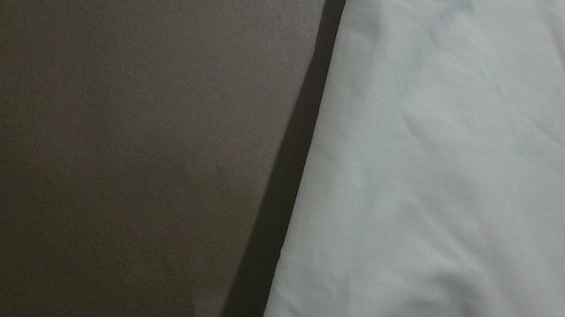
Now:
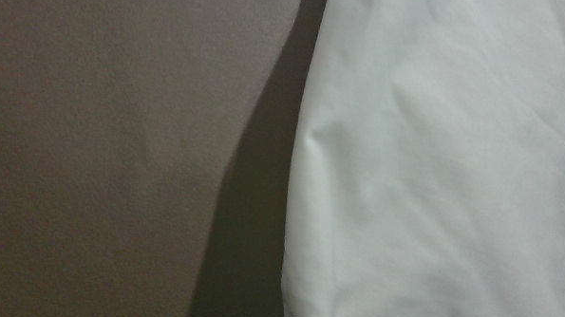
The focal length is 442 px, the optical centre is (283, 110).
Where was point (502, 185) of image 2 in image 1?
[505, 193]
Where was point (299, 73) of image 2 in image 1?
[317, 101]
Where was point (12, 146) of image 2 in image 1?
[77, 182]
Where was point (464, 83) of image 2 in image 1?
[466, 101]
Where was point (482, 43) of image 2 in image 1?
[482, 62]
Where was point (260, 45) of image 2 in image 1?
[282, 77]
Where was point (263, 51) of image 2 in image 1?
[285, 83]
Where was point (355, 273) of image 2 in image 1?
[376, 281]
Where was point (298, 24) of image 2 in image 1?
[315, 56]
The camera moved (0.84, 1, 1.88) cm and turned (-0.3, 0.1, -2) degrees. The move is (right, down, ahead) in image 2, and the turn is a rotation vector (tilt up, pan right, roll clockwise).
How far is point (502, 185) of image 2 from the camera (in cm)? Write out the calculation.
Same point in image 1: (505, 193)
Lens distortion: small
With the camera's turn undone = (505, 193) rotated by (0.3, -0.1, 2) degrees = (501, 198)
Parallax in y = 198 - 185 = 13 px
Pixels from centre = 198 - 110 = 88 px
Depth = (focal length × move down - pixels from centre × move ahead) / parallax = (442 × 1 - 88 × 1.88) / 13 = (442 - 165.44) / 13 = 276.56 / 13 = 21.3 cm
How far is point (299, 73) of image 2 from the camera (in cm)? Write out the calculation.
Same point in image 1: (317, 101)
Lens distortion: small
With the camera's turn undone = (317, 101) rotated by (0.3, -0.1, 2) degrees = (317, 100)
Parallax in y = 100 - 73 = 27 px
Pixels from centre = 100 - 110 = -10 px
Depth = (focal length × move down - pixels from centre × move ahead) / parallax = (442 × 1 - (-10) × 1.88) / 27 = (442 - (-18.8)) / 27 = 460.8 / 27 = 17.1 cm
